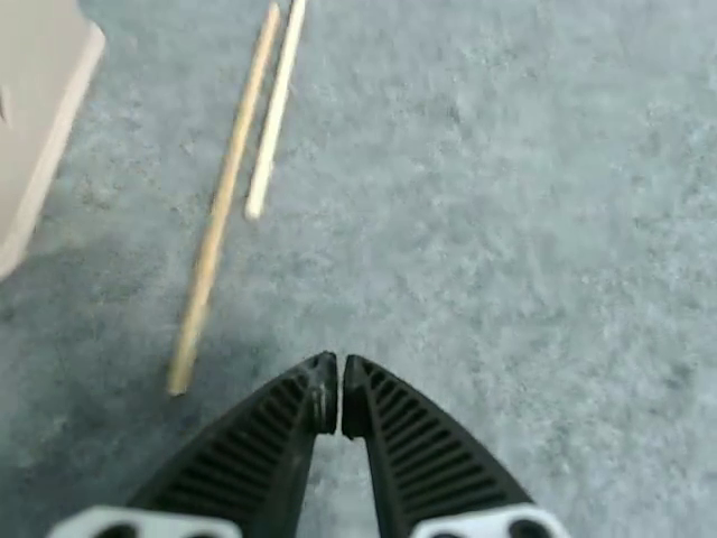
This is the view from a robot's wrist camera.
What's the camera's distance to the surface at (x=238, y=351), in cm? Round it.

roughly 17 cm

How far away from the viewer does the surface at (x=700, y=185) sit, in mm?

roughly 212 mm

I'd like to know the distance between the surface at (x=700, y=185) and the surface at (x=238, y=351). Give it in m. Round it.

roughly 0.20 m

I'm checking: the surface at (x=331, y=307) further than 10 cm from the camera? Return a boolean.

true

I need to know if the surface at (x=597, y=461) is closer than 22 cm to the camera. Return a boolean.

true

